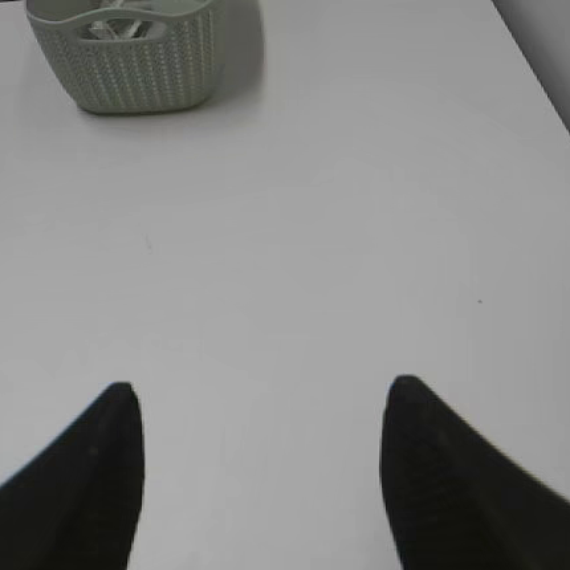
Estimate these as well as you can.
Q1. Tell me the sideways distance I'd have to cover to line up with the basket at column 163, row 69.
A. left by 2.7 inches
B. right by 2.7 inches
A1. A

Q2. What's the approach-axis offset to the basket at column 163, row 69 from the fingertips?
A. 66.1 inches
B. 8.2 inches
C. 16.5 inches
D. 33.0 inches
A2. C

